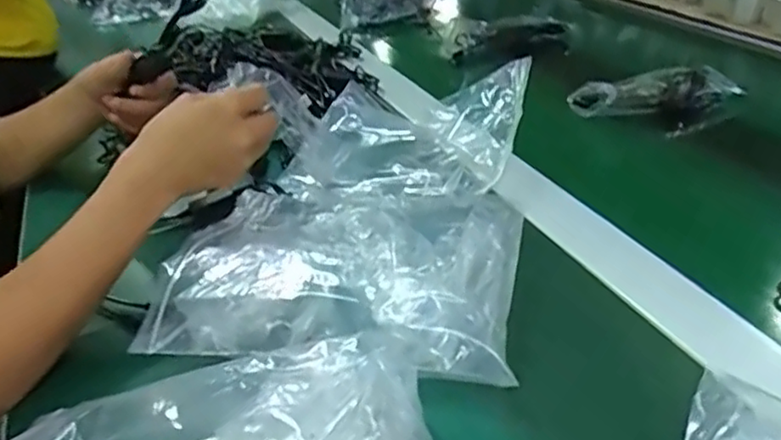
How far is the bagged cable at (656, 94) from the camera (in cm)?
75.6
